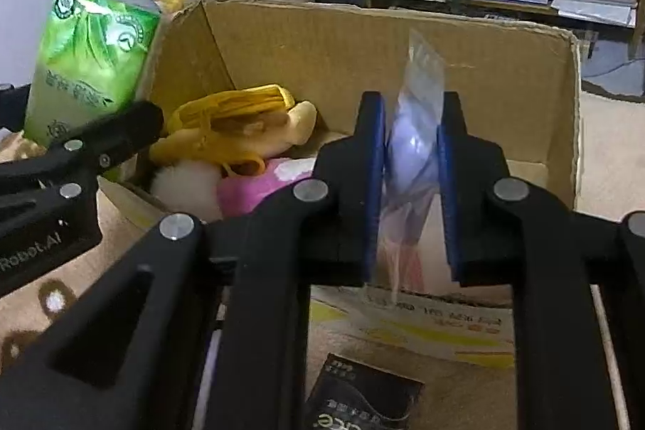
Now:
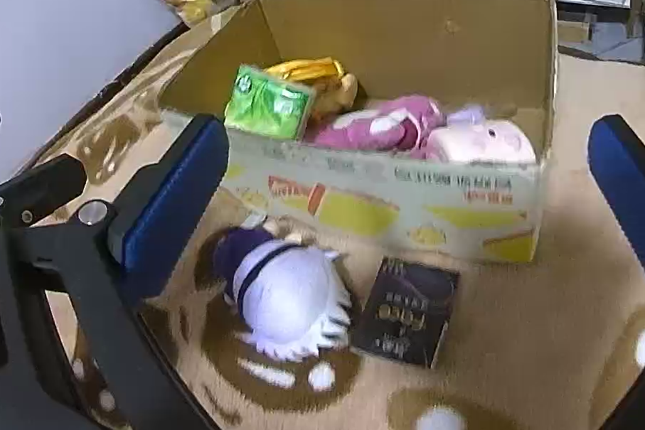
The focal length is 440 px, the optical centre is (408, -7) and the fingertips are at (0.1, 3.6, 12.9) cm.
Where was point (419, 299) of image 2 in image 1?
[369, 412]
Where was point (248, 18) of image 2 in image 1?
[187, 31]
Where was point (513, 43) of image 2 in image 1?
[518, 84]
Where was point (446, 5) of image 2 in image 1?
[433, 28]
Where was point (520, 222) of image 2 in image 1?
[506, 346]
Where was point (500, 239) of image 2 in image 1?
[478, 352]
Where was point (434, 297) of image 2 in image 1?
[388, 413]
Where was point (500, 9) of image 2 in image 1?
[505, 42]
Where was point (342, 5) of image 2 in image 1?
[305, 20]
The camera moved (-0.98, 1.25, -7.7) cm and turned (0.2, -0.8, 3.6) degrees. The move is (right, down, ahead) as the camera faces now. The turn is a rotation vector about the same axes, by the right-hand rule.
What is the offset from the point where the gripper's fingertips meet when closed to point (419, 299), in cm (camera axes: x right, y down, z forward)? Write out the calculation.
Same point in image 1: (369, 412)
Lens distortion: too large to triangulate
Depth ~ 20.2 cm
Right of the camera ~ 0.6 cm
Down from the camera ~ 17.1 cm
From the fingertips = (right, down, depth) - fingertips = (0.6, 17.1, 20.2) - (0.1, 3.6, 12.9) = (0.5, 13.5, 7.3) cm
If I closed now, would that point be between the fingertips? no
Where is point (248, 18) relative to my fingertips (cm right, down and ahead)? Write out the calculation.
Same point in image 1: (187, 31)
Lens distortion: too large to triangulate
Depth ~ 34.8 cm
Right of the camera ~ -13.2 cm
Down from the camera ~ 2.1 cm
From the fingertips = (right, down, depth) - fingertips = (-13.2, 2.1, 34.8) - (0.1, 3.6, 12.9) = (-13.3, -1.5, 21.9) cm
If I closed now, would that point be between the fingertips? no
